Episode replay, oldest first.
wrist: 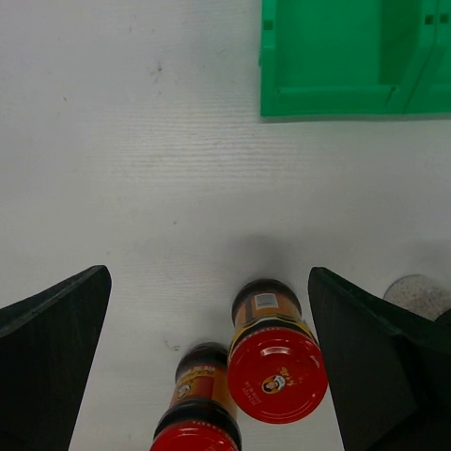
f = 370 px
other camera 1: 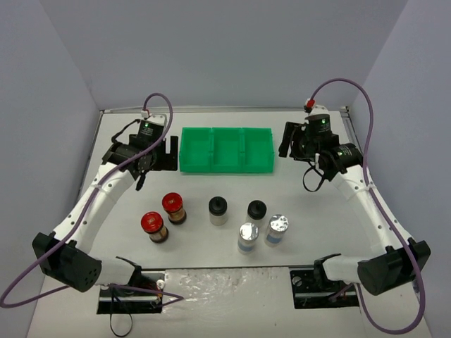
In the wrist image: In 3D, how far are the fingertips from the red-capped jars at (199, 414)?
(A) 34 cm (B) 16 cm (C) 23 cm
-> (B)
